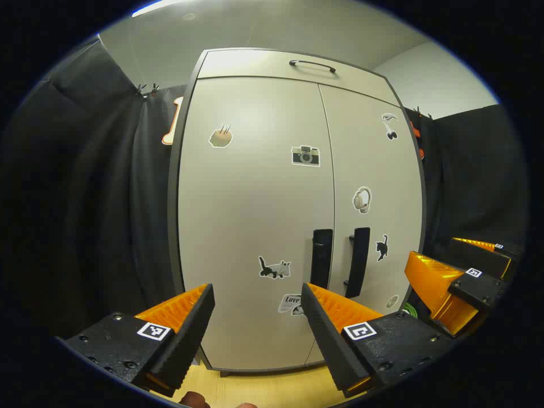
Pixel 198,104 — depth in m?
About 0.267 meters

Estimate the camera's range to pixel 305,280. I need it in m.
About 0.281 meters

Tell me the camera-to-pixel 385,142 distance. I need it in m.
About 0.304 meters

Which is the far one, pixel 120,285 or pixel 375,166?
Pixel 120,285

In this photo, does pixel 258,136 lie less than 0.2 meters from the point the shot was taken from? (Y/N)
N

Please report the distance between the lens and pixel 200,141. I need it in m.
About 0.266 meters

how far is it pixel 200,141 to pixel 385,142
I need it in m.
About 0.356 meters

